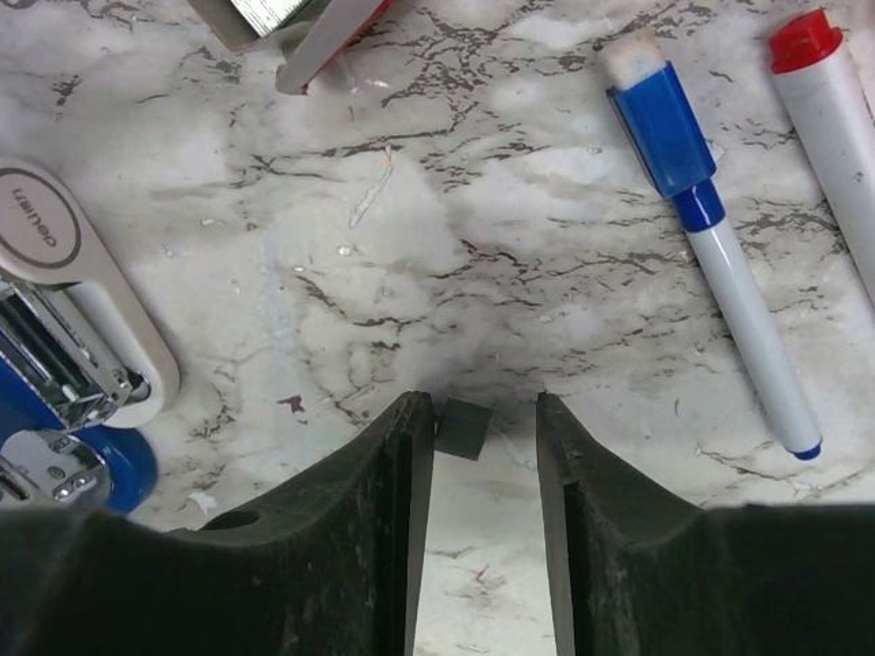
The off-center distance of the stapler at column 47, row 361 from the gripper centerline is 9.7 centimeters left.
